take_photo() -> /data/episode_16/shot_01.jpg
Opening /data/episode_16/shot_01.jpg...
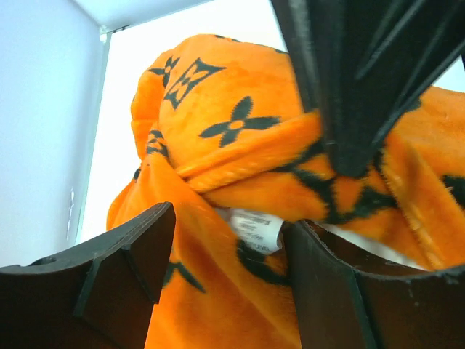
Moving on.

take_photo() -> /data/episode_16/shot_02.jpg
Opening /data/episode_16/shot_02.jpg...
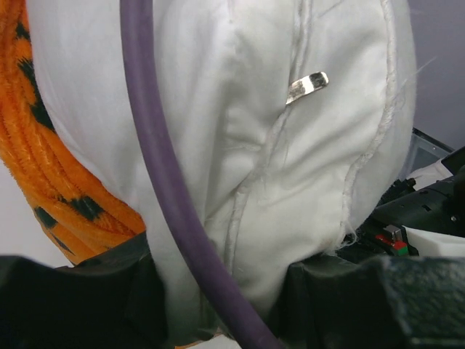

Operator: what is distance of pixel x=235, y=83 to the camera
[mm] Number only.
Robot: 71
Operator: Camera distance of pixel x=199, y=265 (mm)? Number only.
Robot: 70
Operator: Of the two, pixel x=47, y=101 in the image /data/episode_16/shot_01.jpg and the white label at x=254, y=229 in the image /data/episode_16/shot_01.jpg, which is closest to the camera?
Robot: white label at x=254, y=229 in the image /data/episode_16/shot_01.jpg
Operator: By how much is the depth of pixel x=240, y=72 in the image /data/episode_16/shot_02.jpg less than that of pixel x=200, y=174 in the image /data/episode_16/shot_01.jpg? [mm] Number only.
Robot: 58
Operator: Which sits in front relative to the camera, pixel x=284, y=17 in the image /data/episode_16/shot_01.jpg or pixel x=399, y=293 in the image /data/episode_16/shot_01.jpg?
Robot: pixel x=399, y=293 in the image /data/episode_16/shot_01.jpg
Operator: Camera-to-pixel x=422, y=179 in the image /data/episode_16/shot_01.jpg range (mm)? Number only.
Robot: 103
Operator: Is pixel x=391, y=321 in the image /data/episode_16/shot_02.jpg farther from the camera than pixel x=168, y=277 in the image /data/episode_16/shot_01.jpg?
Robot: No
